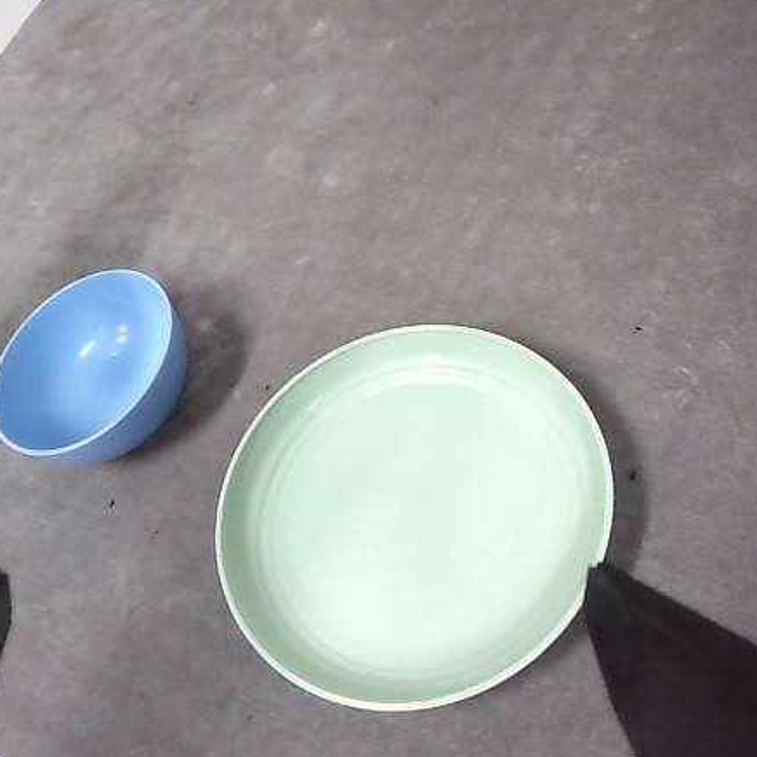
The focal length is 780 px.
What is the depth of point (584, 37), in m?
0.52
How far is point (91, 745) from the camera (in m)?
0.41
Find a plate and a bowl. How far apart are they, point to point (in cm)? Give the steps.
Plate: pixel (415, 500), depth ~ 40.1 cm
Bowl: pixel (92, 370), depth ~ 54.0 cm
Offset across the image ~ 21.4 cm
Depth offset = 54.0 - 40.1 = 13.9 cm
Straight-line distance = sqrt(offset across the image**2 + depth offset**2) = sqrt(21.4**2 + 13.9**2) = 25.5 cm
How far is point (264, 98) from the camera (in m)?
0.63
